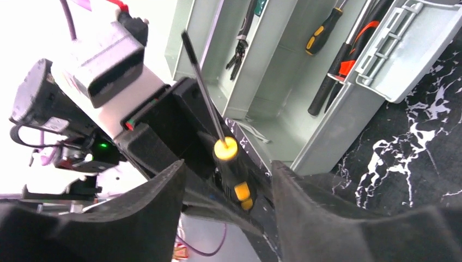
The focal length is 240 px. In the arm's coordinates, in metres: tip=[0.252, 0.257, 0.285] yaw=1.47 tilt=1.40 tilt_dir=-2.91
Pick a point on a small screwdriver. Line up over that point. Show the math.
Small screwdriver: pixel (233, 169)
Spot straight below the gripper: (228, 163)
Gap right in the picture ≈ -0.002 m
Gap up in the picture ≈ -0.003 m
Picture right, in the arm's axes = (cos(yaw), sin(yaw)) = (cos(1.47), sin(1.47)) = (0.101, 0.995)
Picture up, in the arm's axes = (-sin(yaw), cos(yaw)) = (-0.995, 0.101)
Move = gap right · picture right + gap up · picture up = -0.002 · (0.101, 0.995) + (-0.003) · (-0.995, 0.101) = (0.003, -0.002) m
Target = tip + move = (0.252, 0.257) + (0.003, -0.002) = (0.255, 0.255) m
Distance to move = √(0.003² + (-0.002)²) = 0.004 m
Already lined up (within 0.02 m)? 0.004 < 0.02, so yes
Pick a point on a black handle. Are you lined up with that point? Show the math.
Black handle: pixel (315, 105)
Spot straight below the gripper: (228, 163)
Gap right in the picture ≈ -0.128 m (measured in the arm's xy plane; from this camera angle, the point appears right of the landing spot)
Gap up in the picture ≈ 0.149 m
Picture right, in the arm's axes = (cos(yaw), sin(yaw)) = (cos(1.47), sin(1.47)) = (0.101, 0.995)
Picture up, in the arm's axes = (-sin(yaw), cos(yaw)) = (-0.995, 0.101)
Move = gap right · picture right + gap up · picture up = -0.128 · (0.101, 0.995) + 0.149 · (-0.995, 0.101) = (-0.161, -0.112) m
Target = tip + move = (0.252, 0.257) + (-0.161, -0.112) = (0.091, 0.145) m
Distance to move = √((-0.161)² + (-0.112)²) = 0.196 m
Lined up (within 0.02 m)? 0.196 ≥ 0.02, so no
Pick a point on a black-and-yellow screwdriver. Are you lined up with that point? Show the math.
Black-and-yellow screwdriver: pixel (320, 36)
Spot straight below the gripper: (228, 163)
Gap right in the picture ≈ -0.090 m (measured in the arm's xy plane; from this camera angle, the point appears right of the landing spot)
Gap up in the picture ≈ 0.264 m
Picture right, in the arm's axes = (cos(yaw), sin(yaw)) = (cos(1.47), sin(1.47)) = (0.101, 0.995)
Picture up, in the arm's axes = (-sin(yaw), cos(yaw)) = (-0.995, 0.101)
Move = gap right · picture right + gap up · picture up = -0.090 · (0.101, 0.995) + 0.264 · (-0.995, 0.101) = (-0.272, -0.063) m
Target = tip + move = (0.252, 0.257) + (-0.272, -0.063) = (-0.020, 0.194) m
Distance to move = √((-0.272)² + (-0.063)²) = 0.279 m
Lined up (within 0.02 m)? 0.279 ≥ 0.02, so no
